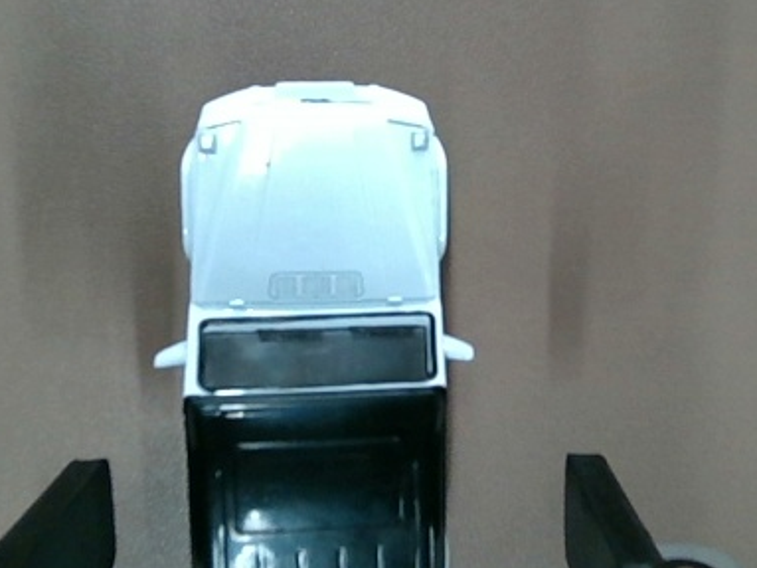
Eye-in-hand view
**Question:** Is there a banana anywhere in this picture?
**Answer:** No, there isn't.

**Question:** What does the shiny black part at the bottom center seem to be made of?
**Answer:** Glossy plastic, it seems.

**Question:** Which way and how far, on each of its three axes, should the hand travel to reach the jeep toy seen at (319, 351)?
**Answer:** 0.2 centimetres left, 3.6 centimetres up, 2.8 centimetres back

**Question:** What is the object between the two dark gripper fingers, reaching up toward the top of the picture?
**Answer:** It is a toy vehicle that looks like a jeep, seen from above.

